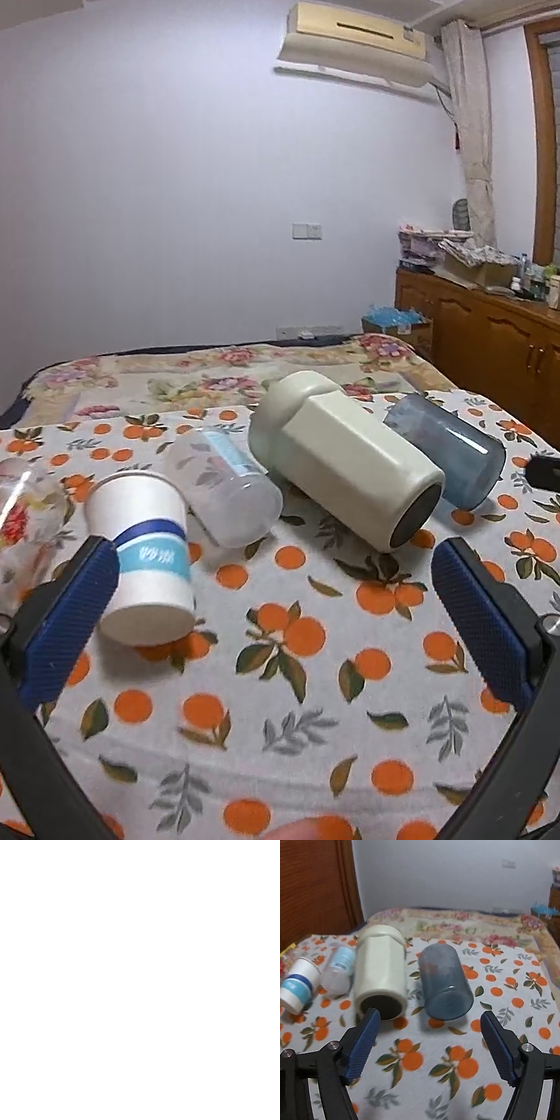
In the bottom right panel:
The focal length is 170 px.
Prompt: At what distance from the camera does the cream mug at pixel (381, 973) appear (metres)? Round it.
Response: ~0.20 m

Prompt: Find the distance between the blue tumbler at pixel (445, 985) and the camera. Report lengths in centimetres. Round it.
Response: ~20 cm

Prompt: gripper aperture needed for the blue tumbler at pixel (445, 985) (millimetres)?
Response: ~57 mm

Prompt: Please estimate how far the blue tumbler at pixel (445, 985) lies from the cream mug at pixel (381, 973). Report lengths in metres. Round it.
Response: ~0.08 m

